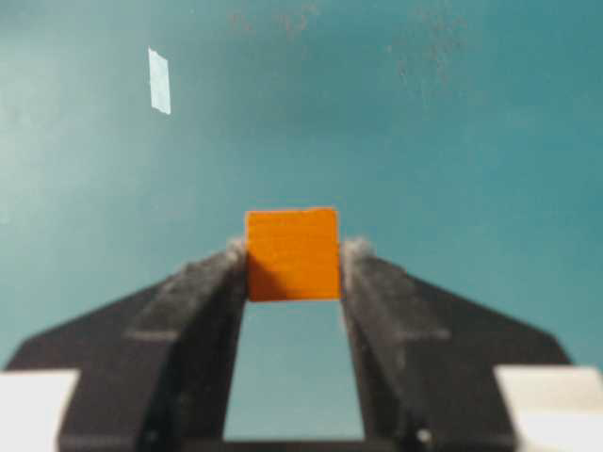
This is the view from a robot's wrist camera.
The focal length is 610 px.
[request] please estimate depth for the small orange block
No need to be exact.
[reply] The depth is 16 cm.
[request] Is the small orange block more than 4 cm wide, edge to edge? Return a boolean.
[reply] false
